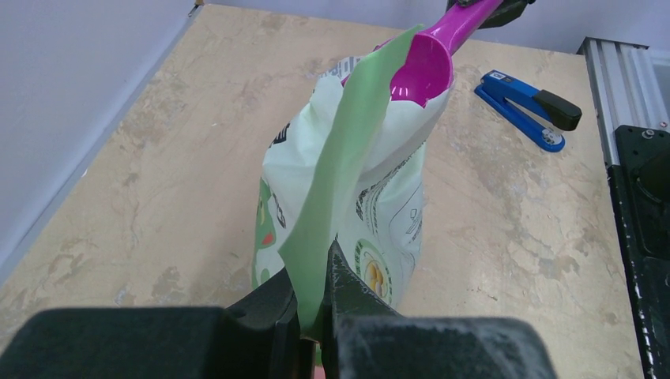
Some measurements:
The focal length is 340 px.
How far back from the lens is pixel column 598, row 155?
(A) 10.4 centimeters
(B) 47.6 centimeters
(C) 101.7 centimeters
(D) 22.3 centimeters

(B) 47.6 centimeters

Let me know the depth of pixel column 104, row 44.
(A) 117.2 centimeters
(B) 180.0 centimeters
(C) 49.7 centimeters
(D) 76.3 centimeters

(C) 49.7 centimeters

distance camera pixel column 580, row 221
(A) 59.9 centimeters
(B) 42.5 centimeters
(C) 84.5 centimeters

(B) 42.5 centimeters

